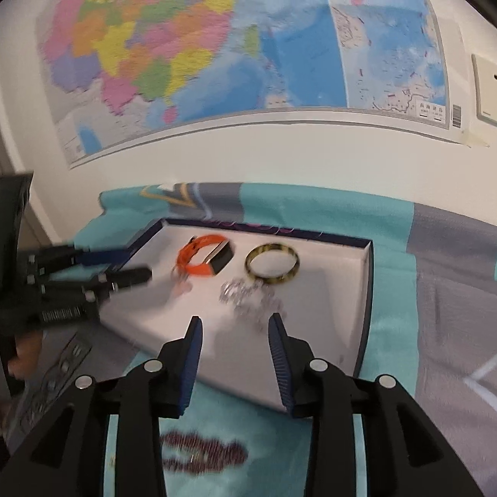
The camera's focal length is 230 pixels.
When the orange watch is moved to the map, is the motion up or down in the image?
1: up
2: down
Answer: 1
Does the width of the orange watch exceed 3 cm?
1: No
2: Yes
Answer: 2
